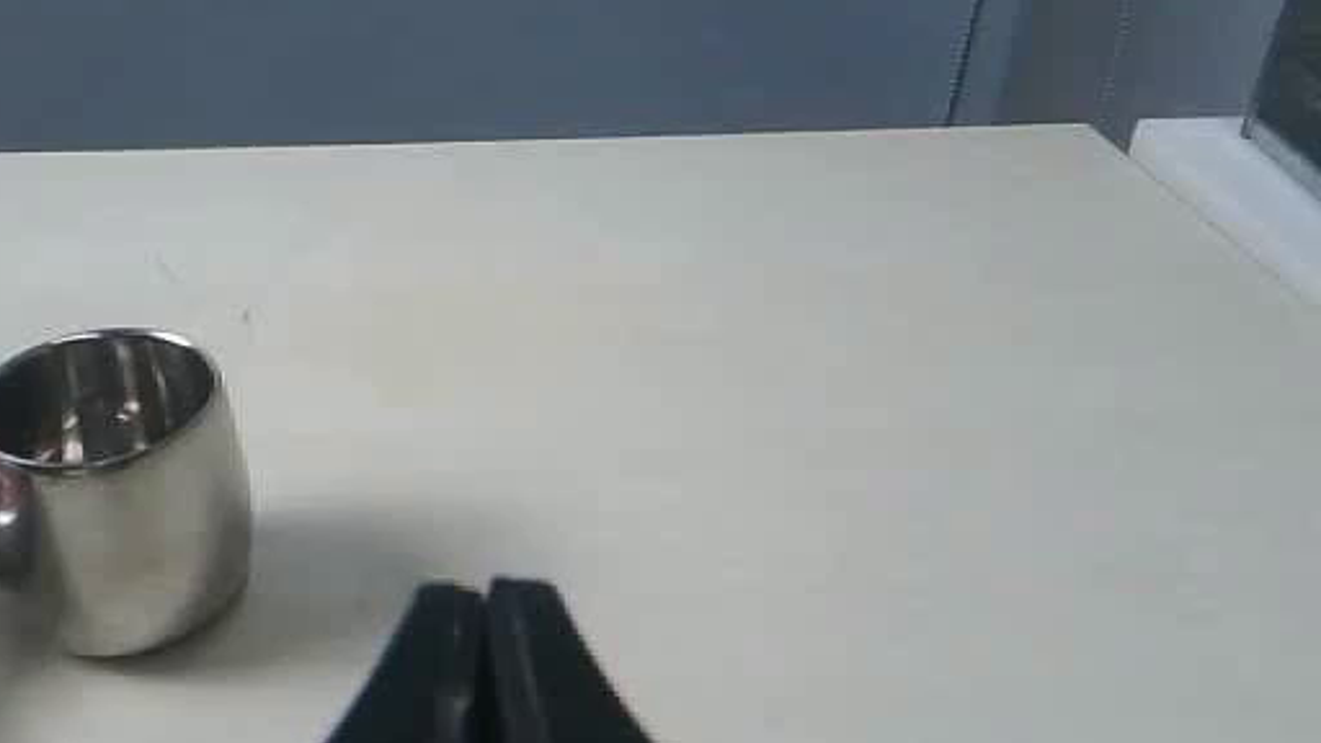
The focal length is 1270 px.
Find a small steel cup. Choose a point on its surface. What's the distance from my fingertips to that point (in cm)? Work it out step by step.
Where the fingertips would meet: pixel (485, 669), depth ≈ 12.0 cm
Small steel cup: pixel (101, 432), depth ≈ 38.3 cm
Forward = object depth - fingertip depth = 38.3 - 12.0 = 26.3 cm
Right of the fingertips ≈ -11.7 cm
Down from the fingertips ≈ -0.2 cm
Distance = sqrt(forward^2 + right^2 + down^2) = sqrt(26.3^2 + (-11.7)^2 + (-0.2)^2) = 28.8 cm
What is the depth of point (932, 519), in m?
0.415
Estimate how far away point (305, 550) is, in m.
0.406
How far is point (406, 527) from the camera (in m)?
0.415
